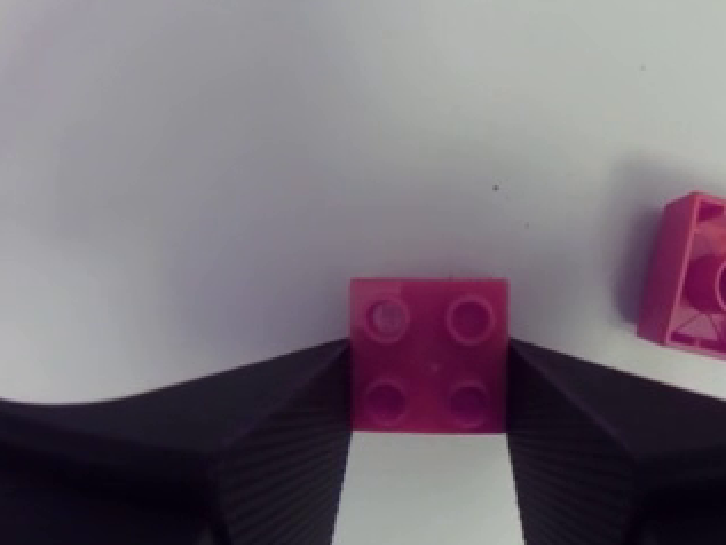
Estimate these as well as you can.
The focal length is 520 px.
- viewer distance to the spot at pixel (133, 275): 13.9 cm
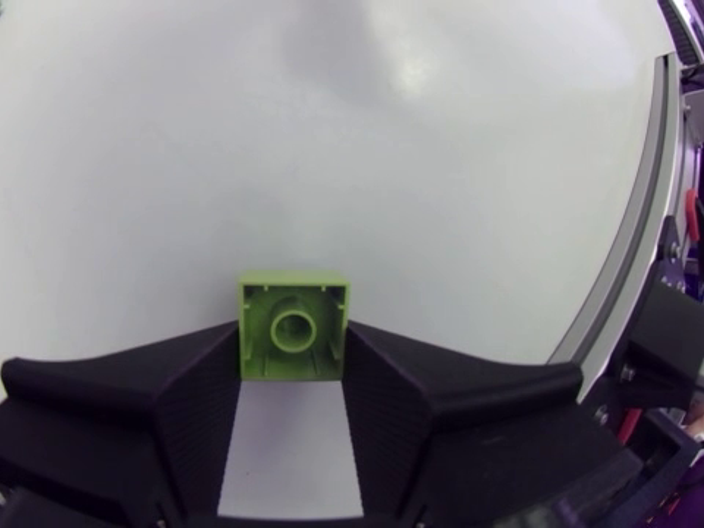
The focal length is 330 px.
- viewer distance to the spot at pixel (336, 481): 14.3 cm
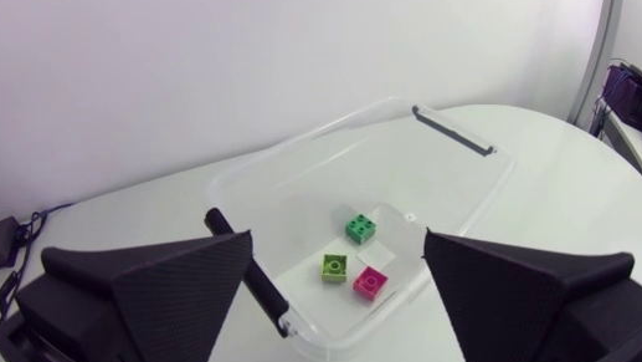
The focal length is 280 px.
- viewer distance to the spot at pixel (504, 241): 37.5 cm
